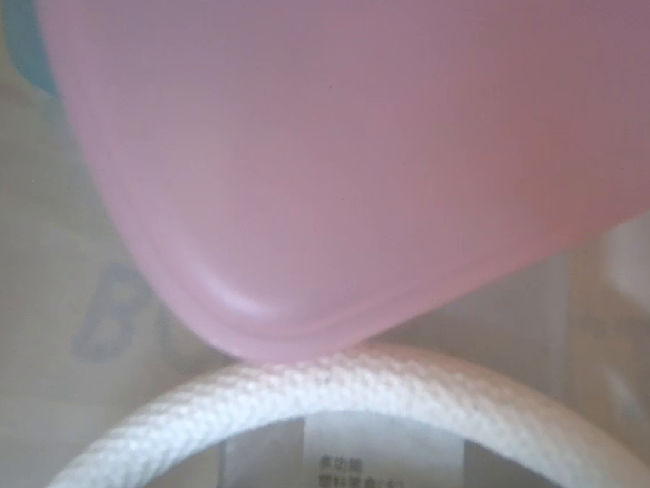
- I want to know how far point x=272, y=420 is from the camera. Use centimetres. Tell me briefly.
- 7.8 cm, roughly.
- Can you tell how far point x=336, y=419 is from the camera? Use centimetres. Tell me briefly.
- About 7.5 cm.
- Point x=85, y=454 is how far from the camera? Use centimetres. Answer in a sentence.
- The camera is 8.4 cm from point x=85, y=454.
